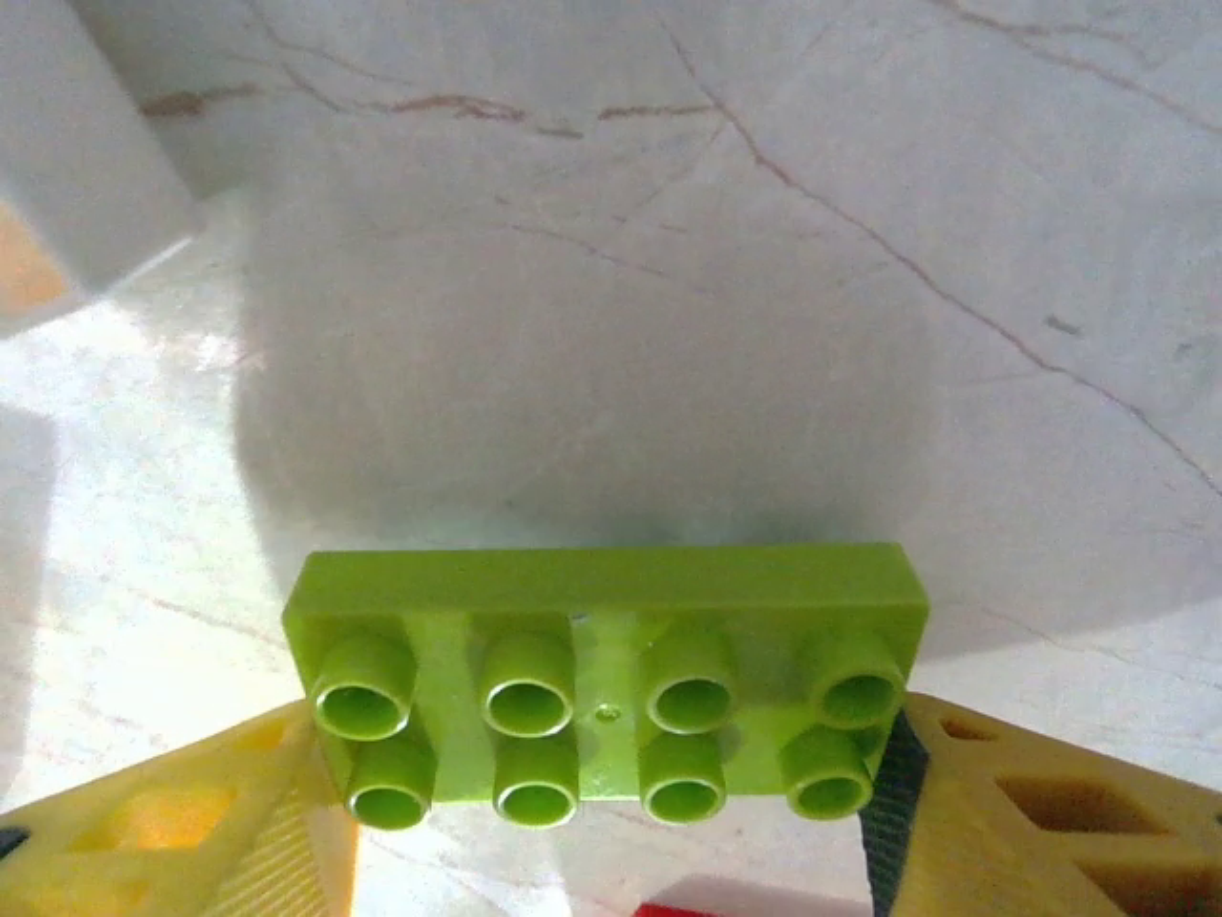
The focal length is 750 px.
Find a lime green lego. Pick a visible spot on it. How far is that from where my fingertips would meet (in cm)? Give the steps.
Where the fingertips would meet: pixel (614, 744), depth: about 9.3 cm
Lime green lego: pixel (531, 682), depth: about 7.0 cm
Forward = object depth - fingertip depth = 7.0 - 9.3 = -2.3 cm
Right of the fingertips: about -0.8 cm
Down from the fingertips: about -1.4 cm
Total distance = sqrt(forward^2 + right^2 + down^2) = sqrt((-2.3)^2 + (-0.8)^2 + (-1.4)^2) = 2.8 cm
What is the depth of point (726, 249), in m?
0.072
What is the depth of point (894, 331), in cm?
7.6
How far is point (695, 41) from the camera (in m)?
0.062
